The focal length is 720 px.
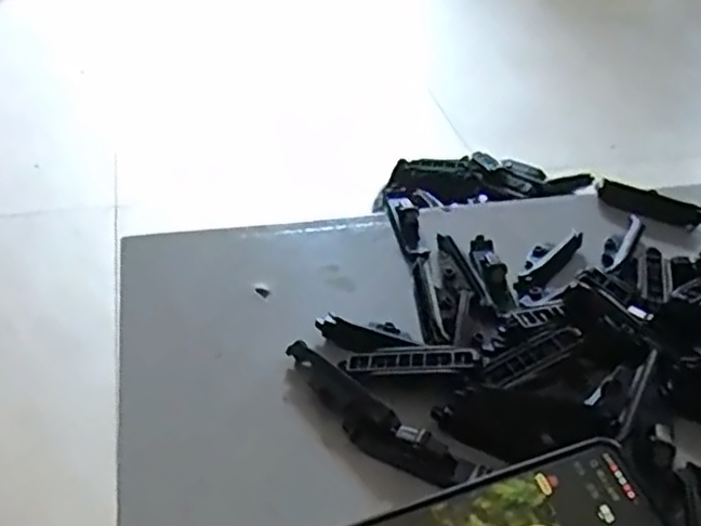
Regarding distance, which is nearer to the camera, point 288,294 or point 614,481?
point 614,481

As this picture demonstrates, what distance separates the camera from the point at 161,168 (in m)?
1.78

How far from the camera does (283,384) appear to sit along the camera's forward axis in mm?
416

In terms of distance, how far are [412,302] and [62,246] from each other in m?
1.11

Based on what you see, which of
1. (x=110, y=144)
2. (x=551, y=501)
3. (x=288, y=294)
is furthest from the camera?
(x=110, y=144)

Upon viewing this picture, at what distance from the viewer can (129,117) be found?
1.86 meters

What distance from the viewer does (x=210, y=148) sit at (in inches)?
74.29

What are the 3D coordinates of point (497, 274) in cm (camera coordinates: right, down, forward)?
(9.6, 0.7, 47.7)

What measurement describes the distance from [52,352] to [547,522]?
1.13 m

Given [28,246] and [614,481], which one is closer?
[614,481]

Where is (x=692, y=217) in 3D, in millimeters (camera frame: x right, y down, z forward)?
(259, -35, 559)

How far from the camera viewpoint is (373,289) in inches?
19.20

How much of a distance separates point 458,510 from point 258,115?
70.37 inches

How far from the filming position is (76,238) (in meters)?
1.43

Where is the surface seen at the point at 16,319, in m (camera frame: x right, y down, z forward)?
(-0.606, 0.103, 1.270)

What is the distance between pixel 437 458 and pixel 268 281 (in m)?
0.17

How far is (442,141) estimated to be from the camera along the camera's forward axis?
2078 millimetres

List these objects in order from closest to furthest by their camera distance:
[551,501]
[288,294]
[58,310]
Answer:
[551,501] → [288,294] → [58,310]

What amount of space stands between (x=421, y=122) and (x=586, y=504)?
183.5 cm

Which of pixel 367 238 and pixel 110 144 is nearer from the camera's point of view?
pixel 367 238

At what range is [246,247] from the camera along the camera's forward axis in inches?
19.64

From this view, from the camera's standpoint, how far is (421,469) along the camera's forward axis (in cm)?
37.5

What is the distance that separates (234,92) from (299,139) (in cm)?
22.4
